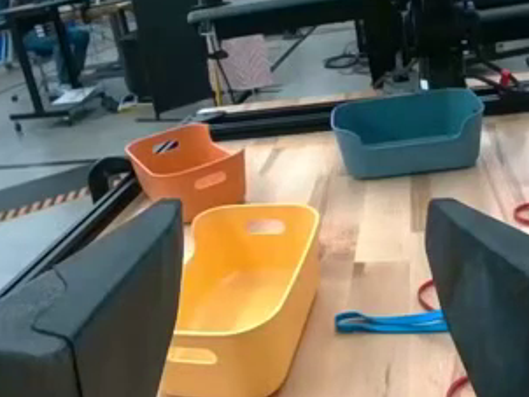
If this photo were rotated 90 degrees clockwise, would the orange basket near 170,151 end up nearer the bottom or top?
top

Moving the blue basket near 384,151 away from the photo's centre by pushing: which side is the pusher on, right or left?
left

